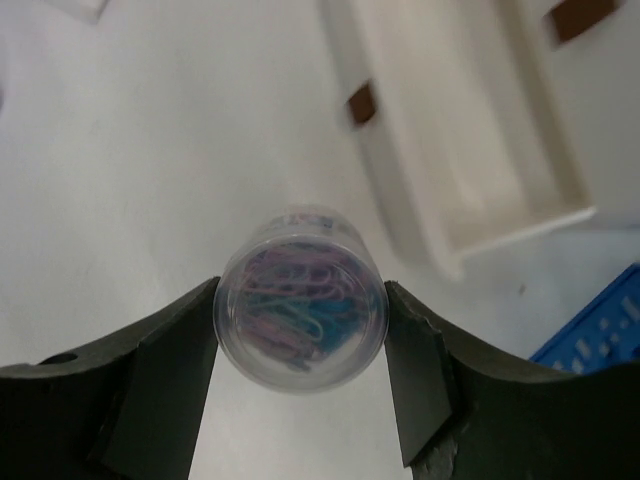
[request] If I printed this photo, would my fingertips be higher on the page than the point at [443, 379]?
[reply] yes
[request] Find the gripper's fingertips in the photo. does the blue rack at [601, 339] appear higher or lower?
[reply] lower
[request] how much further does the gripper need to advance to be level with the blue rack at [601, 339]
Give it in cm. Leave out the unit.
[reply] 6
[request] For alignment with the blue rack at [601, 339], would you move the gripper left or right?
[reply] right
